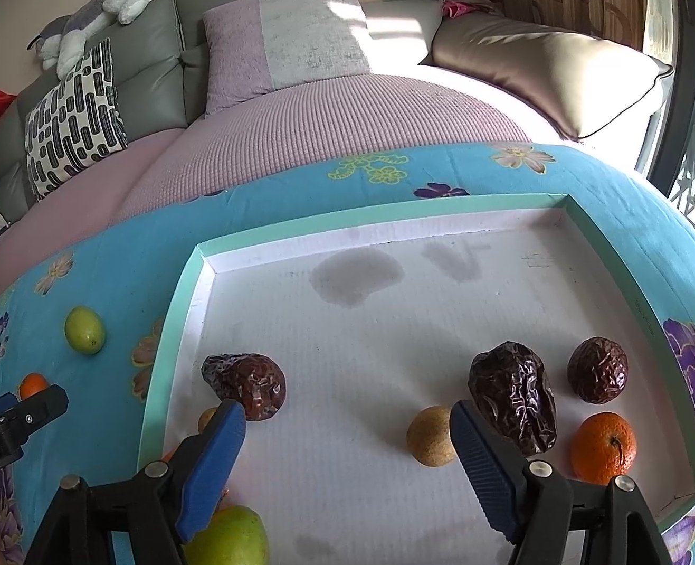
Q: Which one is less deep in the scene, point [265, 373] or point [178, 245]?
A: Point [265, 373]
Q: Ranking point [237, 304] and point [238, 555] by distance from the camera, which comes out farther?
A: Point [237, 304]
Q: Which is closer to where the photo was taken from, point [286, 500] or point [77, 388]?
A: Point [286, 500]
Q: Report the depth value at point [506, 200]. I need it in centimetres. Roughly is fine.
A: 21 centimeters
Q: distance from point [237, 304] to point [238, 555] (centimetres)? Roughly is fine.
A: 16 centimeters
